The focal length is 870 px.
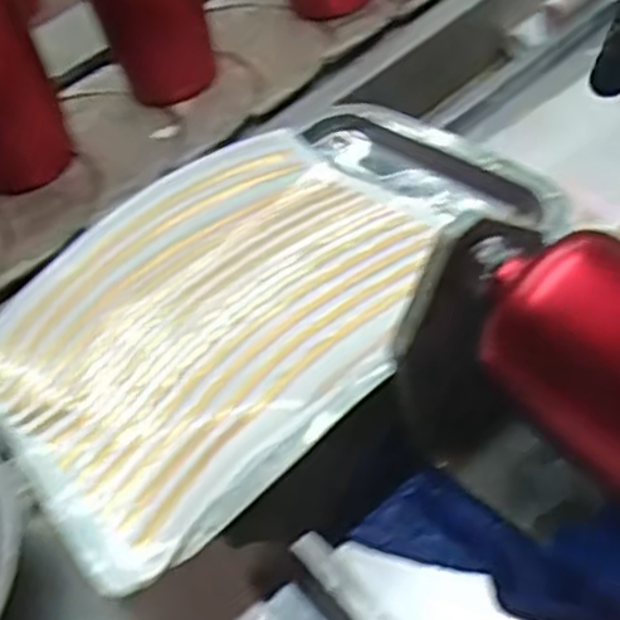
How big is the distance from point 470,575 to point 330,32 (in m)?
0.458

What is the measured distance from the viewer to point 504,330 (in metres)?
0.346

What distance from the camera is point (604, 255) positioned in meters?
0.335

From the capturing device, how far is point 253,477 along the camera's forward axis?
0.393m

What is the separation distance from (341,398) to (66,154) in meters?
0.360

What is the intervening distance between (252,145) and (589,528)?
314 mm

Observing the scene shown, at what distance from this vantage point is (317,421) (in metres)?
0.403

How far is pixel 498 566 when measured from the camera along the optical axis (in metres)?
0.400

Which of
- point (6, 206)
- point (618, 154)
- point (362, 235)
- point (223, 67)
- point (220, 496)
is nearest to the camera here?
point (220, 496)

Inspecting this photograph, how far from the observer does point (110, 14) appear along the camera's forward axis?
0.660 meters

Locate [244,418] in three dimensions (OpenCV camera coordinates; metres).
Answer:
(-0.030, 0.050, 0.407)

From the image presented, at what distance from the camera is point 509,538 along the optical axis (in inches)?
15.83

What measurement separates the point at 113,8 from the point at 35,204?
16.1 cm

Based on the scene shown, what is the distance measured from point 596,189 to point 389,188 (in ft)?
0.454

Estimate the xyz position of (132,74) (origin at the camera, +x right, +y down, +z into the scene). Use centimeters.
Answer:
(-14.4, -19.1, 70.1)

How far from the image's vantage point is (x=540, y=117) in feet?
2.061

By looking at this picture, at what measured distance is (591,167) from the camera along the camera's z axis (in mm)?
569

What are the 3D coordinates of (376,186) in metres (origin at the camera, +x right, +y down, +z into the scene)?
(0.040, -0.075, 0.529)

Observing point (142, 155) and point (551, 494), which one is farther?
point (142, 155)

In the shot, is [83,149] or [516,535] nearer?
[516,535]

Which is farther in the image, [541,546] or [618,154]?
[618,154]

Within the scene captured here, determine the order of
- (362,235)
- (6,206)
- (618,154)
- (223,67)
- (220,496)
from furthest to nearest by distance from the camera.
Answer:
(223,67) → (6,206) → (618,154) → (362,235) → (220,496)

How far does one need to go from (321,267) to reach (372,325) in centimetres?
6.1
